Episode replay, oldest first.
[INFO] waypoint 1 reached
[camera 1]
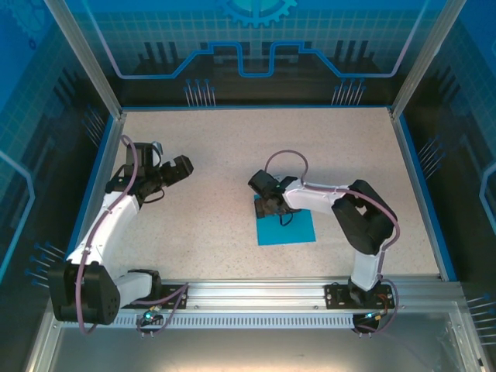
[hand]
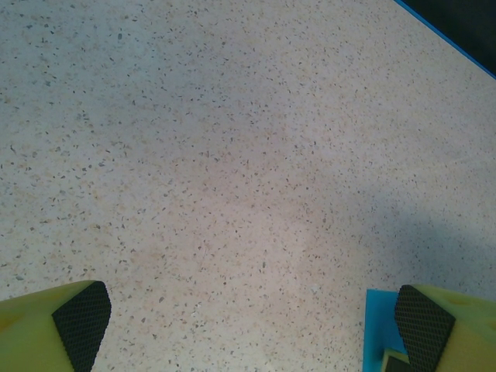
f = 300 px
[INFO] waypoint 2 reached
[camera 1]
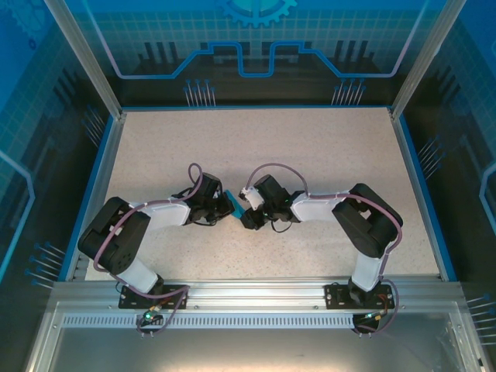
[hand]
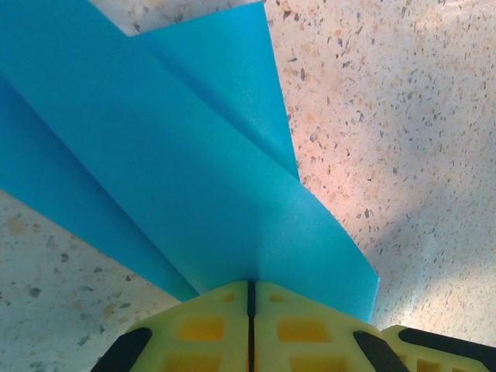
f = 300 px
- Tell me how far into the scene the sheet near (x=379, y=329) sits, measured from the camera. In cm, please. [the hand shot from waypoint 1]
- about 33.3 centimetres
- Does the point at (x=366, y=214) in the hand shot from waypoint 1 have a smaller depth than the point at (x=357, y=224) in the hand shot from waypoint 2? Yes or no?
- no
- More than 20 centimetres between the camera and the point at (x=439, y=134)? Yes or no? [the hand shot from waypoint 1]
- yes
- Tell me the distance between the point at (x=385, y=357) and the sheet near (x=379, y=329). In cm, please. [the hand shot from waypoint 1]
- about 3.3 centimetres
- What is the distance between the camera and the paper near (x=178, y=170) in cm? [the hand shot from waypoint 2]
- about 7.8 centimetres
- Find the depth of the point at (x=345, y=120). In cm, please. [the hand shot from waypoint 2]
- about 11.7 centimetres
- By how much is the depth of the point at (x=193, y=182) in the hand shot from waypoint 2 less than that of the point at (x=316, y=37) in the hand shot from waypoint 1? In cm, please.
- 27.2 centimetres
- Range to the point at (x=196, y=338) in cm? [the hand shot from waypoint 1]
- about 24.2 centimetres
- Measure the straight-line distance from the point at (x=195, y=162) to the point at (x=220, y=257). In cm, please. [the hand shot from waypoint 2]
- about 3.0 centimetres
